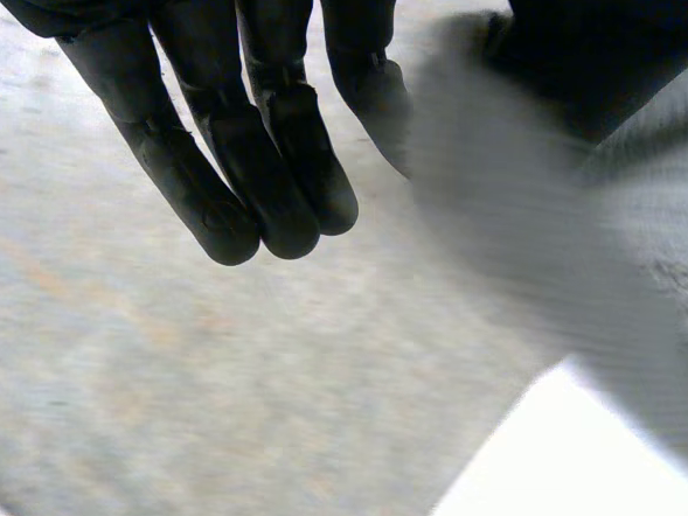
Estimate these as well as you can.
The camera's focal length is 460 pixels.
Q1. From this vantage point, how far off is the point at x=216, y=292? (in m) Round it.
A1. 0.60 meters

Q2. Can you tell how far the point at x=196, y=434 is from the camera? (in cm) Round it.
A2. 59 centimeters

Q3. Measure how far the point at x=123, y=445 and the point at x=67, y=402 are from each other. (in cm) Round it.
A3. 9 centimeters

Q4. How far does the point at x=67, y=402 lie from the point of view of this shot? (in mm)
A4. 579 millimeters

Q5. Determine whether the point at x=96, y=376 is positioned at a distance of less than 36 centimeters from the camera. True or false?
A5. False

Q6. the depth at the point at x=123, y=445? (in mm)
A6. 585 millimeters

